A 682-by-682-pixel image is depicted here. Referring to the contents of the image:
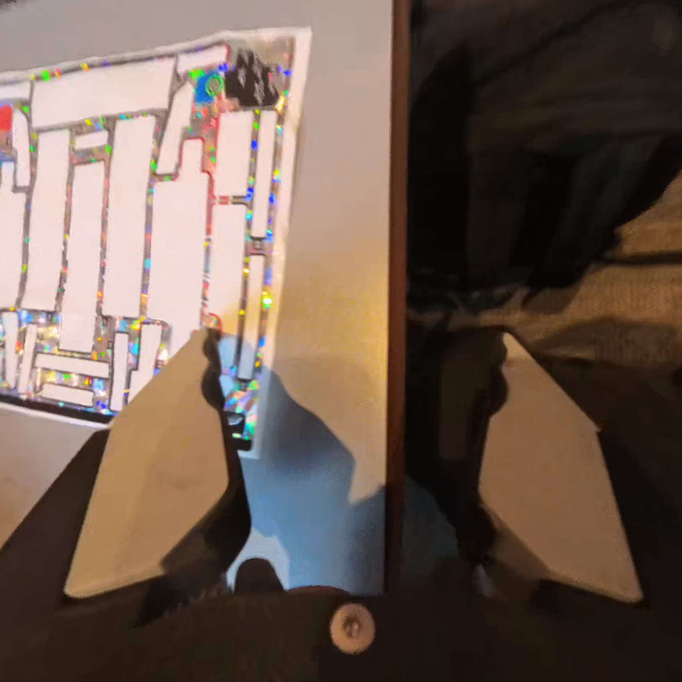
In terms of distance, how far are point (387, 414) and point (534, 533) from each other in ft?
0.224

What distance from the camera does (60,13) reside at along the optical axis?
19.5 cm

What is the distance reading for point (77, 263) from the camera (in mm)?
179

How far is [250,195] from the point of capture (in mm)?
152

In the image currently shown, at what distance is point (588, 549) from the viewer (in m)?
0.059

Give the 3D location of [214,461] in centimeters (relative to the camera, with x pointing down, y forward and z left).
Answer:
(2.5, 7.8, 2.6)

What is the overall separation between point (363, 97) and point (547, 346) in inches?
27.89

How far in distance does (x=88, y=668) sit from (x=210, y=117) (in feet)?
0.572

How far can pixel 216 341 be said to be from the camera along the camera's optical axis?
0.128m

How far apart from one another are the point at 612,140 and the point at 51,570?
1.492 feet

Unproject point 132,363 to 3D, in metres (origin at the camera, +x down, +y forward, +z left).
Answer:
(0.011, 0.164, 0.087)

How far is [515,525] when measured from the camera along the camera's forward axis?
0.063 m

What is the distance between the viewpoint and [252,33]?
0.158m

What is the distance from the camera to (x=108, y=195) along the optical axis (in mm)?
176

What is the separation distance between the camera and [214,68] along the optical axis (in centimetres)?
16.3

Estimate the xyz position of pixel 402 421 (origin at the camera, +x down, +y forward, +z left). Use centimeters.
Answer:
(3.1, 13.8, -2.3)

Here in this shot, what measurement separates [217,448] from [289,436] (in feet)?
0.188
